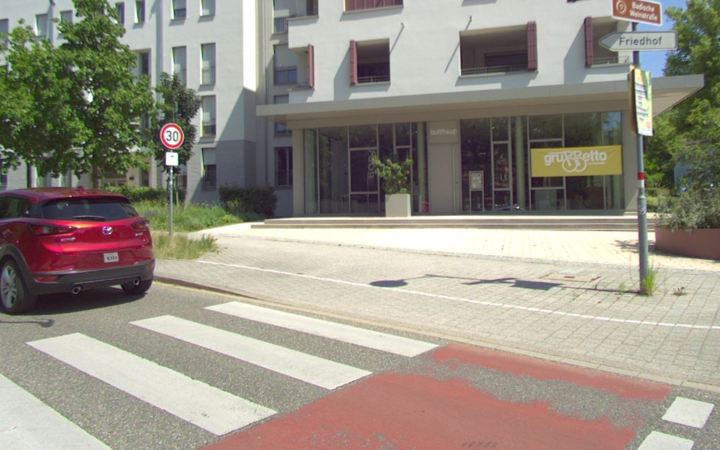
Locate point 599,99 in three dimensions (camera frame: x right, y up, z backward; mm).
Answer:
(8277, 4223, -19104)

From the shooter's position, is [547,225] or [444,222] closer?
[547,225]

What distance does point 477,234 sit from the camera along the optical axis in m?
16.1

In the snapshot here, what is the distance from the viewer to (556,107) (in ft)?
64.1

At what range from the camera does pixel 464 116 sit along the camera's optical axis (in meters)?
20.4

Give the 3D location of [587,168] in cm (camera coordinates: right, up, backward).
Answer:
(796, 194, -1949)

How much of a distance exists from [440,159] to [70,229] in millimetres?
16137

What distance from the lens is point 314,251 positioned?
13270mm

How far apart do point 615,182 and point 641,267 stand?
13.4 metres

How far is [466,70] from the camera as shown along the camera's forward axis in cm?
2329

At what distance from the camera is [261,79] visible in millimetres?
31288

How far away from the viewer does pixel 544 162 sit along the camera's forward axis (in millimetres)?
19861

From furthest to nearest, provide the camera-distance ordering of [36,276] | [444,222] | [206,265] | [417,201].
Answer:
1. [417,201]
2. [444,222]
3. [206,265]
4. [36,276]

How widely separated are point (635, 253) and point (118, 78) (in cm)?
1377

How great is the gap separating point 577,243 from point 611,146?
731 cm

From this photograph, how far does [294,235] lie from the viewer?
1725 centimetres

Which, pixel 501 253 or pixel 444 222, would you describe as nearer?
pixel 501 253

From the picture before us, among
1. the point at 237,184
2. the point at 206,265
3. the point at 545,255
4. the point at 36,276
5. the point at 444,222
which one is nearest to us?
the point at 36,276

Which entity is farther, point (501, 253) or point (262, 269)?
point (501, 253)

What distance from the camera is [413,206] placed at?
21.3 meters

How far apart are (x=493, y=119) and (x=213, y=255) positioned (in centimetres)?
1220

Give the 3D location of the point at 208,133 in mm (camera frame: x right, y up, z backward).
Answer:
(-8418, 4967, -30802)

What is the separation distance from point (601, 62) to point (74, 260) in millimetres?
21331
